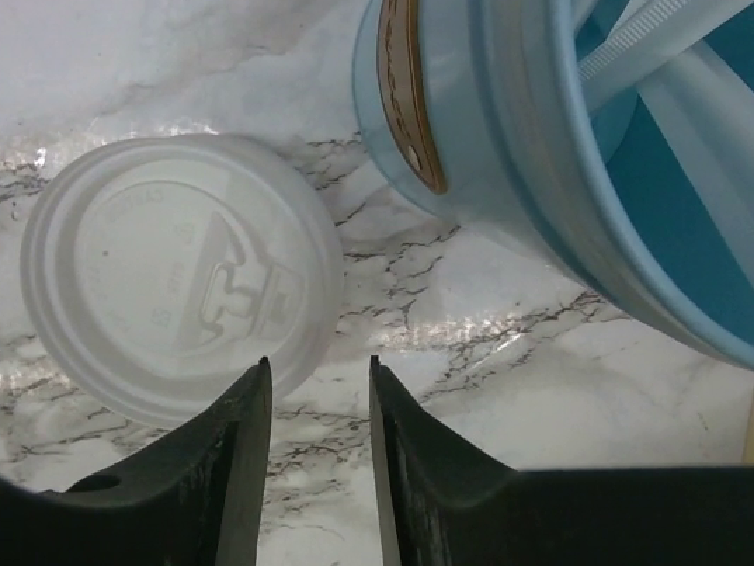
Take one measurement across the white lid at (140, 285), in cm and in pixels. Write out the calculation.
True size: about 9.7 cm
Opposite edges: (32, 315), (335, 233)
Apparent size = sqrt((335 - 32)^2 + (315 - 233)^2) = 314 px
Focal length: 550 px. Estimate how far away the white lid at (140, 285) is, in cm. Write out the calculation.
Distance from the camera = focal length * true size / apparent size = 550 * 9.7 / 314 = 17.0 cm
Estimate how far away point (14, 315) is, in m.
0.208
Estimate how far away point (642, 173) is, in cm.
17.3
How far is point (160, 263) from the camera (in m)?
0.174
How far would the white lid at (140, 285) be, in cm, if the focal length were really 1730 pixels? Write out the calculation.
Distance from the camera = focal length * true size / apparent size = 1730 * 9.7 / 314 = 53.4 cm
